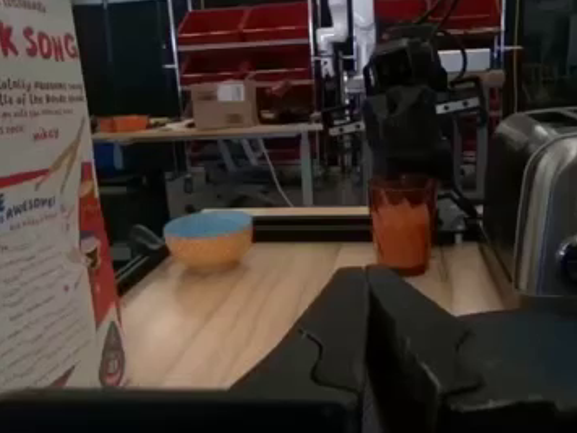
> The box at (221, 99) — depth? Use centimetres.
About 305.8 centimetres
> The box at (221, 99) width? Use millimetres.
About 252 millimetres
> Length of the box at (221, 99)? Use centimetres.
About 36.9 centimetres
